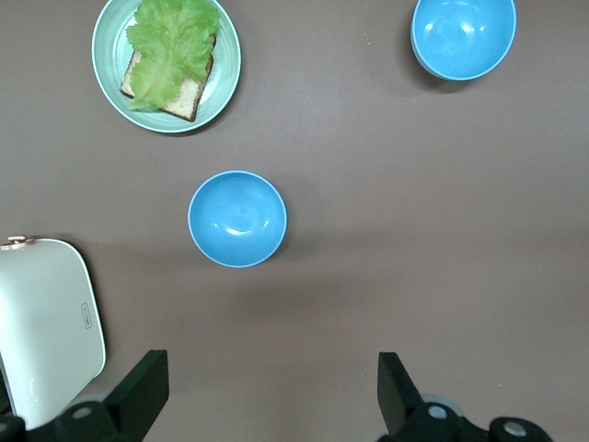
<question>quick one: does the green bowl at (111, 48) move right or left to get to the blue bowl at (236, 209)?</question>
<answer>Right.</answer>
<question>Does the blue bowl at (236, 209) span more than 6.1 centimetres in width? (Y/N)</question>
<answer>Y.</answer>
<question>The green bowl at (111, 48) is the goal: which vertical direction on screen gets the blue bowl at (236, 209) there?</question>
<answer>Up.</answer>
